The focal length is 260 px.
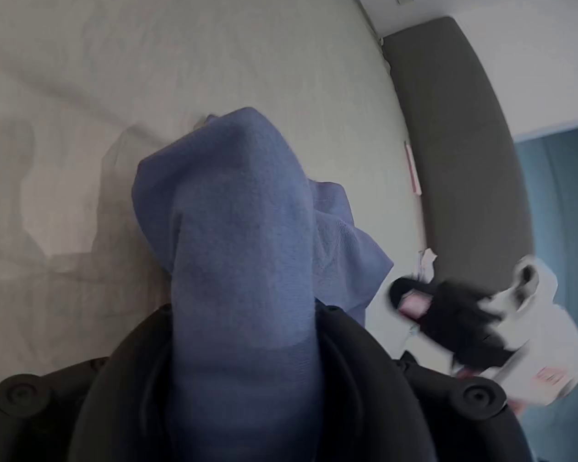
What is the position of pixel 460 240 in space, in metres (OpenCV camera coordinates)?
(0.721, 0.066, 0.964)

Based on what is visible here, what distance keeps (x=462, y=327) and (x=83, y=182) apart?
26.9cm

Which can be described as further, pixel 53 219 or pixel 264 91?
pixel 264 91

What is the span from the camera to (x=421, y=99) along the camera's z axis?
109.3 cm

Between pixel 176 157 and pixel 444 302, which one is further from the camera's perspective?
pixel 444 302

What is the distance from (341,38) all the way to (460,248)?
0.937 m

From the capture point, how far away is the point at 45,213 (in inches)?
2.49

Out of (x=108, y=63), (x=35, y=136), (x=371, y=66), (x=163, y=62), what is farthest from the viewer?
(x=371, y=66)

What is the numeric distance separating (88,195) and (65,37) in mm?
71

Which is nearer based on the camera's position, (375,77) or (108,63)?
(108,63)

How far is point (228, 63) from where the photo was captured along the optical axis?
144 mm

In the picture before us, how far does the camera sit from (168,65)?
0.347 feet

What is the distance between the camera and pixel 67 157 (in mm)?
69

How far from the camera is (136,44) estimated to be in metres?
0.088

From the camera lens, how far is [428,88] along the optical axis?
1.068 metres

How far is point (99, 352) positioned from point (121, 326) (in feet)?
0.049

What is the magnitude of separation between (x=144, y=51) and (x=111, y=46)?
19 mm

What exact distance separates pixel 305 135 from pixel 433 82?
50.22 inches

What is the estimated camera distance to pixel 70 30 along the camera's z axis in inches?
2.32

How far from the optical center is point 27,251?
5.7 cm

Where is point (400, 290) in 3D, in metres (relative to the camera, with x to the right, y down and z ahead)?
(0.095, 0.053, 0.210)

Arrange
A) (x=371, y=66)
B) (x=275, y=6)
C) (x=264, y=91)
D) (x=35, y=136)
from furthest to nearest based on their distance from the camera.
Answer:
(x=371, y=66)
(x=275, y=6)
(x=264, y=91)
(x=35, y=136)

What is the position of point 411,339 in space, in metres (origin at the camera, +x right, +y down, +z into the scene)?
(0.312, 0.283, 0.594)
